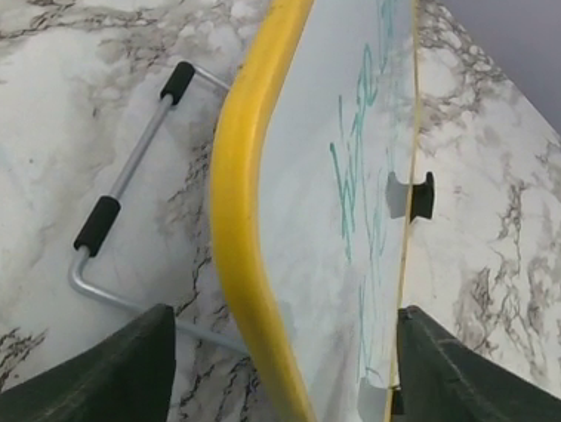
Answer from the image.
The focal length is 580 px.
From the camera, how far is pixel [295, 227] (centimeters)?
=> 10.1
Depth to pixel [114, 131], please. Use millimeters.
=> 288
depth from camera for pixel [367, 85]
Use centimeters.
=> 18.2
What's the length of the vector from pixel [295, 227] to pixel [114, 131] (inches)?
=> 8.2
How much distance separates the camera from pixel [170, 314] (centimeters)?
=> 14.3
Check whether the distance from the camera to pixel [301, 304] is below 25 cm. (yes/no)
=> Yes
